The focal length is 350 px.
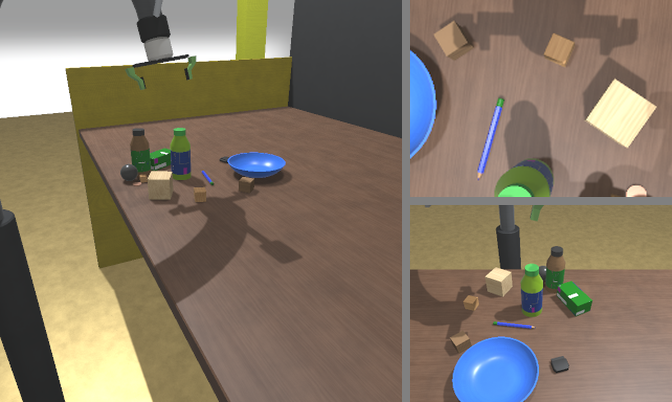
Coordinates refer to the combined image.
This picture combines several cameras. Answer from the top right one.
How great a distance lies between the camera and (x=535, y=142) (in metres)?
0.398

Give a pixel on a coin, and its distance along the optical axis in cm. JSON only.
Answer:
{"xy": [637, 194], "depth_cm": 38.2}

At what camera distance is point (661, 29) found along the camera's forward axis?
0.396 metres

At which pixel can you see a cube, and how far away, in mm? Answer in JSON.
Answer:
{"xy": [620, 113], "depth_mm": 345}

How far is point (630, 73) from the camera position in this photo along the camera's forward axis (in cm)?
39.5

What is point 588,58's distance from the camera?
40.1 centimetres

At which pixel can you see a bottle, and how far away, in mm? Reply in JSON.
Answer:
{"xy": [520, 196], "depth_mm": 272}

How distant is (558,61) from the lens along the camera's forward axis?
0.384 metres

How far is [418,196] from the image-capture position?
1.330ft

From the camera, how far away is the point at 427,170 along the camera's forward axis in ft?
1.335

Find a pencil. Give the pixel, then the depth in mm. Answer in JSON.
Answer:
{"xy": [489, 137], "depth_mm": 396}

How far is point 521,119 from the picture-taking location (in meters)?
0.402
